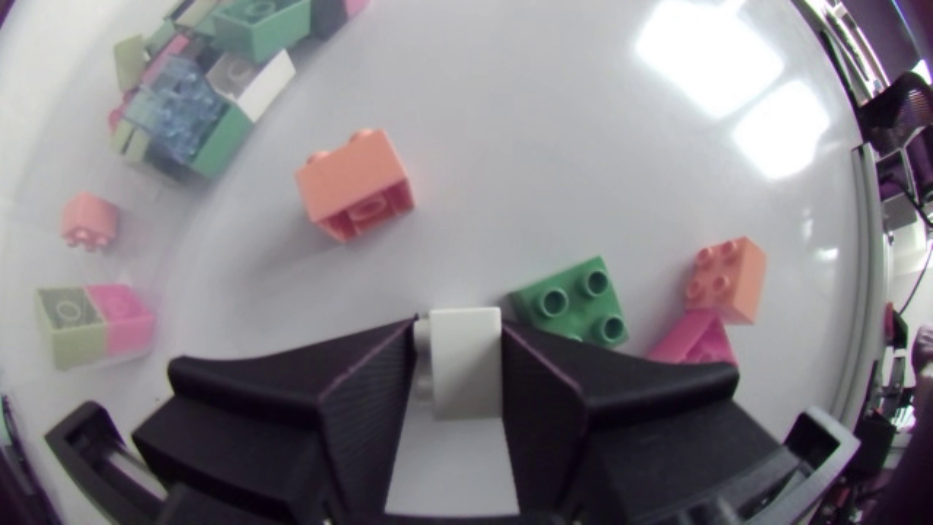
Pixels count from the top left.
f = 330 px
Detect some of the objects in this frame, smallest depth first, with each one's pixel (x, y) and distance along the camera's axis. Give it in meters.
light green toy brick: [255, 29]; 0.089 m
orange toy brick: [357, 187]; 0.092 m
pink toy brick: [700, 336]; 0.094 m
green toy brick: [579, 302]; 0.098 m
light green toy brick: [213, 158]; 0.109 m

